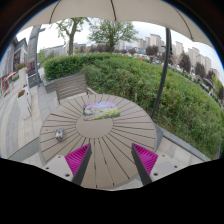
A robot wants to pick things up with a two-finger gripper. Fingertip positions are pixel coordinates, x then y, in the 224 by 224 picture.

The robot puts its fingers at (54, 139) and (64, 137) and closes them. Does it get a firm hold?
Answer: Yes

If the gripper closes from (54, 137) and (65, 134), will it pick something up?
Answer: Yes

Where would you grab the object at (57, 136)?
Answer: [[54, 135], [64, 133]]

